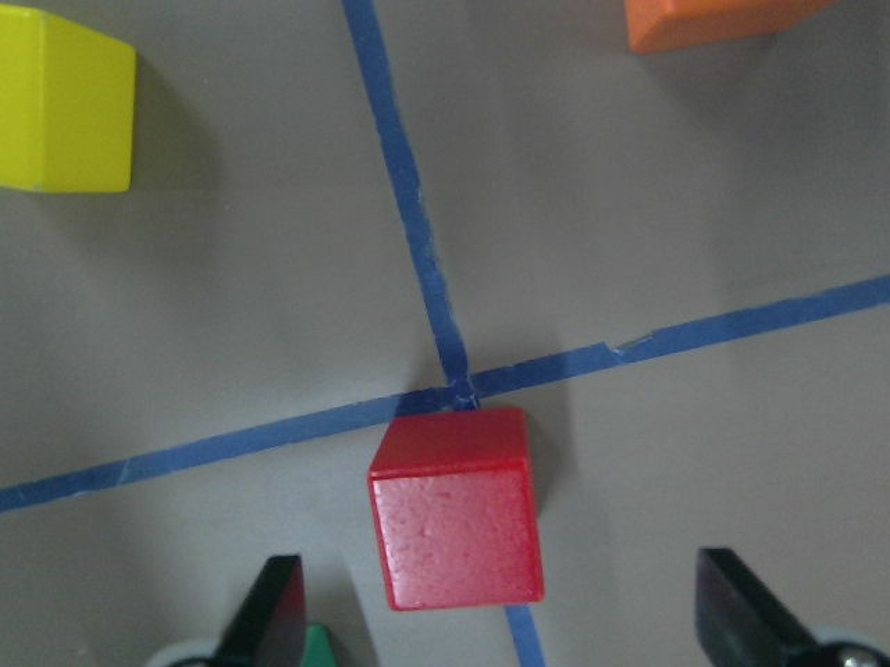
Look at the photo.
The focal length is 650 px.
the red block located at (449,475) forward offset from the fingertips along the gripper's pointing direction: 3.6 cm
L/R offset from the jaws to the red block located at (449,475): 1.1 cm to the left
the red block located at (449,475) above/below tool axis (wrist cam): 1.1 cm up
